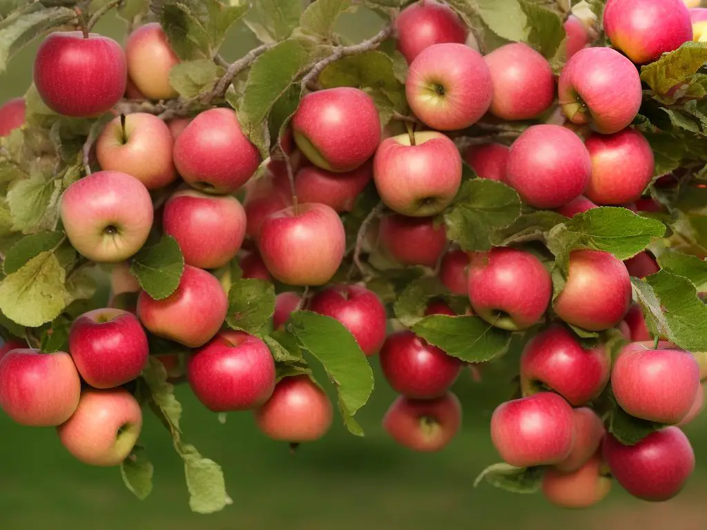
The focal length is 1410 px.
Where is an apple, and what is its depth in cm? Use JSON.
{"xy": [107, 215], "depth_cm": 107.2}
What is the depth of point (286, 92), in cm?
113.9
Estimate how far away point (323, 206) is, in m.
1.187
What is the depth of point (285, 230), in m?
1.156
